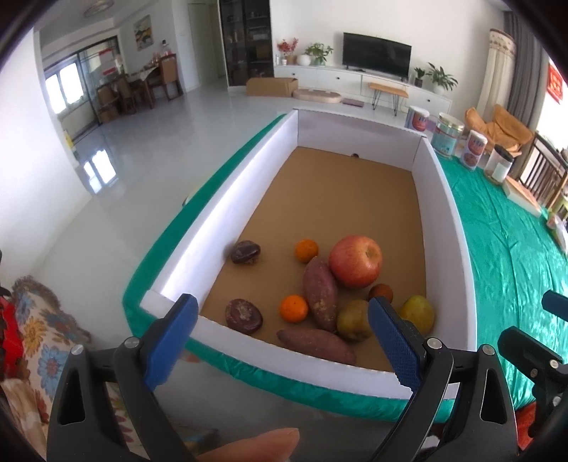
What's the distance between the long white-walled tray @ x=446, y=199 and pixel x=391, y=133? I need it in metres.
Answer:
0.22 m
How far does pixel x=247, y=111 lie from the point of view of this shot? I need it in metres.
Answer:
2.17 m
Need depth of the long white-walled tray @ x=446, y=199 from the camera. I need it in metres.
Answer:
0.24 m
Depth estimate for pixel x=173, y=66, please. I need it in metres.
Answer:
2.71 m
